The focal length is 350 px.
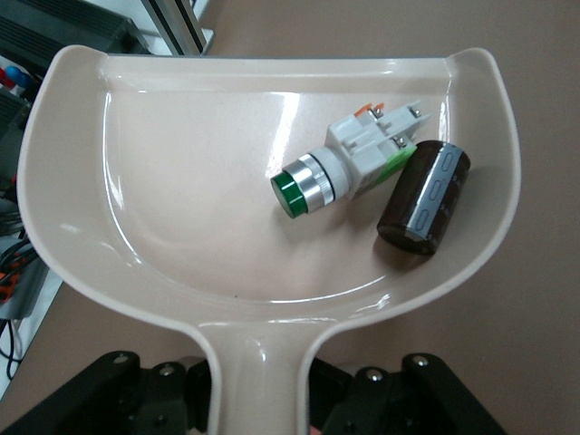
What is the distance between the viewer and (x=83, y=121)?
18.9 centimetres

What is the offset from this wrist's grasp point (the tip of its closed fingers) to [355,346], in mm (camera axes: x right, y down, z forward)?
(76, 68, 201)

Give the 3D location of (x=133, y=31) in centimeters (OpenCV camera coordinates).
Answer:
(-23.5, -28.1, 51.5)

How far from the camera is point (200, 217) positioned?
192 mm

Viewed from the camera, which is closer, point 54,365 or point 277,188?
point 277,188

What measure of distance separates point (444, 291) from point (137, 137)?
17.9 centimetres

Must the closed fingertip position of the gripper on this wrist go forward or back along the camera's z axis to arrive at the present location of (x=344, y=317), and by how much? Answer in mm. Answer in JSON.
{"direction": "back", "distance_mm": 29}

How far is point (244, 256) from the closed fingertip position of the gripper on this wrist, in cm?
5.1

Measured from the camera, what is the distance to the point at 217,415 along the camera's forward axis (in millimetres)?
106

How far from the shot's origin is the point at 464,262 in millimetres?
143

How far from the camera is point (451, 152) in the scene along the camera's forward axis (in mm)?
172

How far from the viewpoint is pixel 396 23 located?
48.7 centimetres

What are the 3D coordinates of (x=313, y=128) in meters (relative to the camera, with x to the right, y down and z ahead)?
(0.012, -0.054, 0.205)

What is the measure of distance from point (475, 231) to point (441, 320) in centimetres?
23.8

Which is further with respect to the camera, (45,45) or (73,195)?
(45,45)

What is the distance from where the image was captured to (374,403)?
95mm

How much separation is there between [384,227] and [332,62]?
10.6 centimetres

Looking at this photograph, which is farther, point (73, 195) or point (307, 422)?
point (73, 195)

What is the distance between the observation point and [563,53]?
0.439 metres

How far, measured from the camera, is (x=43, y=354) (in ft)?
1.341

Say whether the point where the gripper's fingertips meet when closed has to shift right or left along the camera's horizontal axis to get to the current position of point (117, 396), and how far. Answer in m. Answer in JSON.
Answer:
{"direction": "left", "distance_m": 0.044}

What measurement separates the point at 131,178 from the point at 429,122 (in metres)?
0.173

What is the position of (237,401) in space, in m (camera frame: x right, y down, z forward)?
(-0.017, 0.058, 0.111)

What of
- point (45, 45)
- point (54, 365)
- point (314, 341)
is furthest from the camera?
point (45, 45)

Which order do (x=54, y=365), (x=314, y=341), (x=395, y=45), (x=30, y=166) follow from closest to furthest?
(x=314, y=341) < (x=30, y=166) < (x=54, y=365) < (x=395, y=45)

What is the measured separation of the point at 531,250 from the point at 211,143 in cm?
35.4

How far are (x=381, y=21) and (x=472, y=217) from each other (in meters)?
0.431
